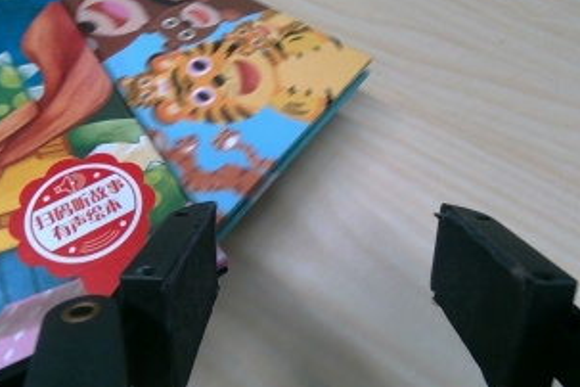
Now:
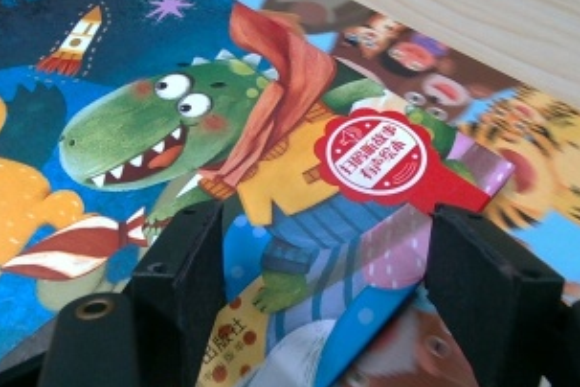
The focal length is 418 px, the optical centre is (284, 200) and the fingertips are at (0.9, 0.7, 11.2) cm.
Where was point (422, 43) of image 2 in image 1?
out of view
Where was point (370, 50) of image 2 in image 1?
out of view
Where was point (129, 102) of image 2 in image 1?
out of view
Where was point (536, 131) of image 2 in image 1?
[270, 45]
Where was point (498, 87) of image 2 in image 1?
[249, 11]
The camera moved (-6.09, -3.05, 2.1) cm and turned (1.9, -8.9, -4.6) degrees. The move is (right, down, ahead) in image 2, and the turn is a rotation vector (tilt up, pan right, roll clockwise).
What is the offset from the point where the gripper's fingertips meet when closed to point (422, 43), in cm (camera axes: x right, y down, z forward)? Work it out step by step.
Match in image 1: out of view, so can't triangulate
Depth ≈ 16.6 cm
Right of the camera = (x - centre x) * depth / focal length = (422 - 284) * 16.6 / 418 = 5.5 cm
Down from the camera = (y - centre y) * depth / focal length = (43 - 200) * 16.6 / 418 = -6.2 cm
Offset = (right, down, depth) - fingertips = (5.5, -6.2, 16.6) - (0.9, 0.7, 11.2) = (4.6, -6.9, 5.4) cm
Would closing now pinch that exact spot? no
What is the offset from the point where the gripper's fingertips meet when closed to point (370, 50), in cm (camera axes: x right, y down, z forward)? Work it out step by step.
Match in image 1: out of view, so can't triangulate
Depth ≈ 16.6 cm
Right of the camera = (x - centre x) * depth / focal length = (370 - 284) * 16.6 / 418 = 3.4 cm
Down from the camera = (y - centre y) * depth / focal length = (50 - 200) * 16.6 / 418 = -6.0 cm
Offset = (right, down, depth) - fingertips = (3.4, -6.0, 16.6) - (0.9, 0.7, 11.2) = (2.5, -6.7, 5.4) cm
Would closing now pinch that exact spot? no
